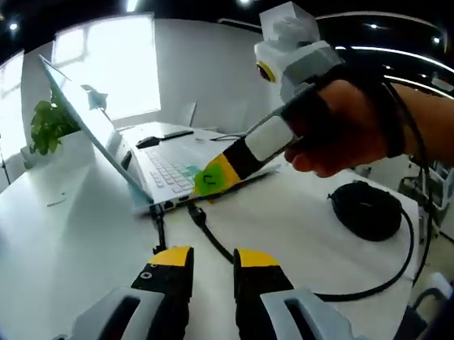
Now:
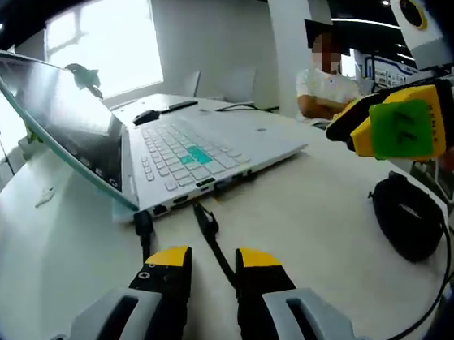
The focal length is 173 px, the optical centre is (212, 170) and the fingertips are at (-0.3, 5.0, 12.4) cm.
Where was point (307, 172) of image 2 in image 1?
[278, 184]
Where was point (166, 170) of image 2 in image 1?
[171, 180]
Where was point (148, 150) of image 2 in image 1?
[155, 167]
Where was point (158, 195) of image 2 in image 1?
[168, 195]
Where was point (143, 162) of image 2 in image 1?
[152, 175]
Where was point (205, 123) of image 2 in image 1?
[201, 150]
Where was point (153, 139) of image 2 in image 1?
[158, 159]
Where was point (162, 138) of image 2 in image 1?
[166, 159]
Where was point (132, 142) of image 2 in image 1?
[140, 160]
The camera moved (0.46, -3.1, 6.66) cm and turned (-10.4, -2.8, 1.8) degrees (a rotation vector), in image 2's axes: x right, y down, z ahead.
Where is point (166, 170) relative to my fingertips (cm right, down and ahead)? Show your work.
In image 1: (171, 180)
Lens distortion: small
Corrected for the turn = (171, 180) rotated by (10.4, 2.8, -1.8) degrees = (179, 150)
Parallax in y = 150 − 170 = -20 px
Pixels from centre = 150 − 170 = -20 px
Depth = (focal length × move down − pixels from centre × move ahead) ÷ parallax = (173 × (-3.1) − (-20) × 6.66) ÷ (-20) = (-536.3 − (-133.2)) ÷ (-20) = -403.1 ÷ (-20) = 20.2 cm
Right of the camera ≈ -5.6 cm
Down from the camera ≈ -0.1 cm
Offset = (right, down, depth) − fingertips = (-5.6, -0.1, 20.2) − (-0.3, 5.0, 12.4) = (-5.3, -5.1, 7.8) cm
Between the fingers? no
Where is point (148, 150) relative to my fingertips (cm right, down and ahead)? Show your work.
In image 1: (155, 167)
Lens distortion: small
Corrected for the turn = (155, 167) rotated by (10.4, 2.8, -1.8) degrees = (163, 137)
Parallax in x = 163 − 148 = 15 px
Pixels from centre = 163 − 212 = -49 px
Depth = (focal length × move right − pixels from centre × move ahead) ÷ parallax = (173 × 0.46 − (-49) × 6.66) ÷ 15 = (79.58 − (-326.34)) ÷ 15 = 405.92 ÷ 15 = 27.1 cm
Right of the camera ≈ -10.7 cm
Down from the camera ≈ -3.4 cm
Offset = (right, down, depth) − fingertips = (-10.7, -3.4, 27.1) − (-0.3, 5.0, 12.4) = (-10.4, -8.4, 14.7) cm
Between the fingers? no
